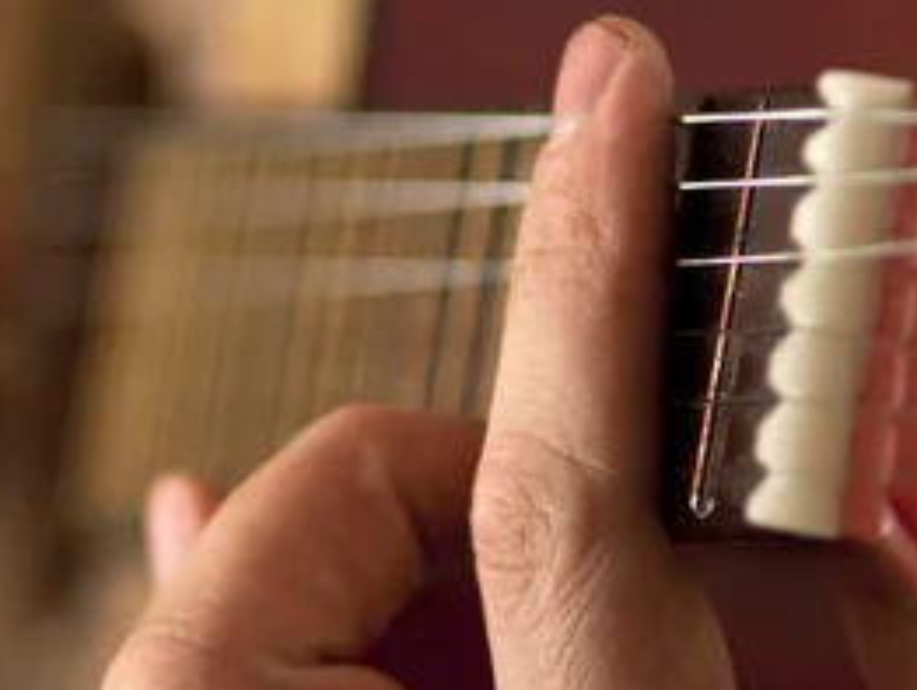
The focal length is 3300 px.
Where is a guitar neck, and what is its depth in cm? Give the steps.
Position in the image: (379, 288)
Edge pixels: (50, 316), (771, 267)
Apparent span = √((771 - 50)² + (316 - 267)²) = 723 px
Real span ≈ 9.7 cm
Depth = focal length × real span / apparent span = 3300 × 9.7 / 723 = 44.3 cm
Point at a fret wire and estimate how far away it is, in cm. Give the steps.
Position in the image: (180, 330)
Edge pixels: (166, 467), (190, 155)
Apparent span = √((190 - 166)² + (467 - 155)²) = 313 px
Real span ≈ 4.9 cm
Depth = focal length × real span / apparent span = 3300 × 4.9 / 313 = 51.7 cm
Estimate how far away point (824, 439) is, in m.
0.323
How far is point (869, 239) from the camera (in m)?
0.325
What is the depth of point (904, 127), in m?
0.326
